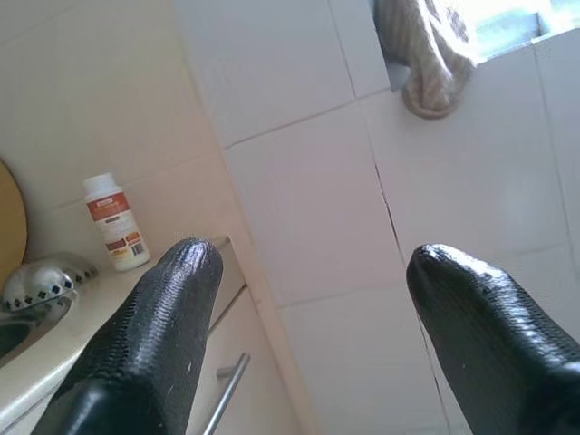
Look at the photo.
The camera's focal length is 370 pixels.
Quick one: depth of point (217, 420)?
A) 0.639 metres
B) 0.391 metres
B
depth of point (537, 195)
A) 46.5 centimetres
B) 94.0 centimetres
A
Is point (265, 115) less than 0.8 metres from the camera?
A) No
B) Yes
B
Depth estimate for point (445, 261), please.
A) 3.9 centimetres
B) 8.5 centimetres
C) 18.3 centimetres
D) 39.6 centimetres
B
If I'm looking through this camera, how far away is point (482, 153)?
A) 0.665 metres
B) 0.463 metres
B
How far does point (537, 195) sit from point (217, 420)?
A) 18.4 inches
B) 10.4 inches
A
